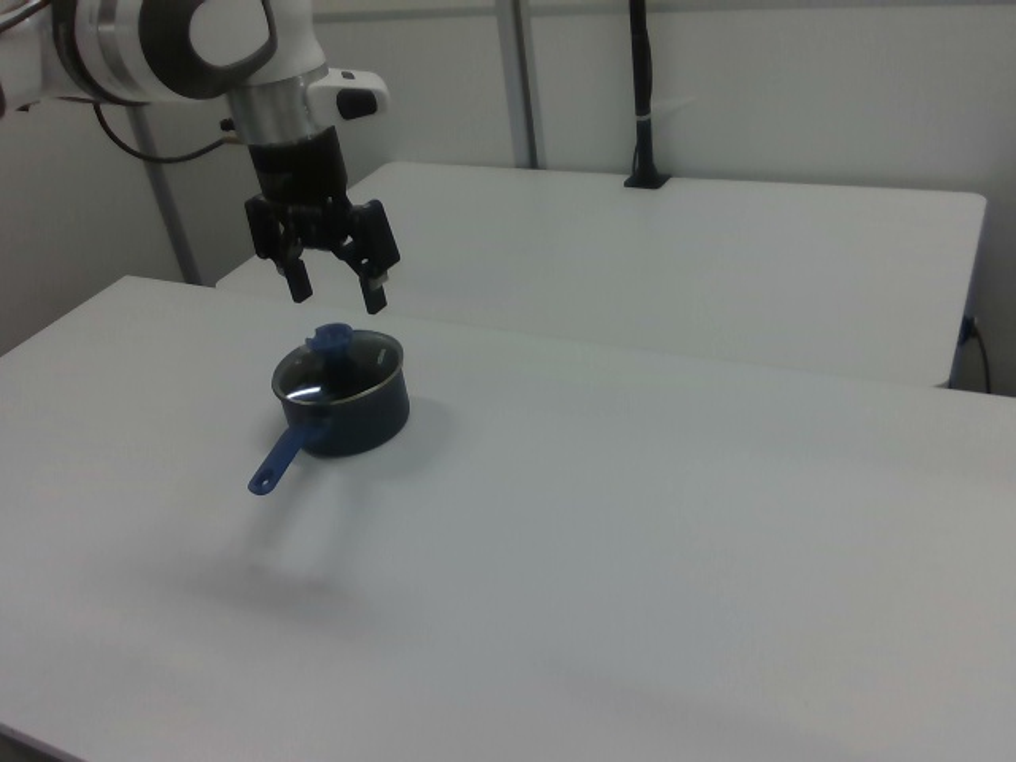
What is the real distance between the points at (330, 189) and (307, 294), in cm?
14.1
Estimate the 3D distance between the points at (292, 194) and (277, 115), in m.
0.07
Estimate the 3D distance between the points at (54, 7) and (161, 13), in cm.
10.7
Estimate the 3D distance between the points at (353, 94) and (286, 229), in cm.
14.2
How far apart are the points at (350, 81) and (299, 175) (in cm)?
8.7
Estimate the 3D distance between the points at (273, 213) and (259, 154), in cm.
8.3
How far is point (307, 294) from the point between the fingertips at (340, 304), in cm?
4.4
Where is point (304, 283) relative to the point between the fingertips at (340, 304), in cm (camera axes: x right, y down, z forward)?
-3.8, -2.1, 1.6
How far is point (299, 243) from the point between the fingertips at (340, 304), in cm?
6.9
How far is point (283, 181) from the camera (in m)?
0.81
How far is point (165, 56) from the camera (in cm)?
66.3
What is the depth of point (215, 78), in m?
0.69
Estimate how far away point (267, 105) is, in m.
0.77
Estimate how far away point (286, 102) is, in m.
0.77
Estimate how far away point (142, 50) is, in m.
0.66
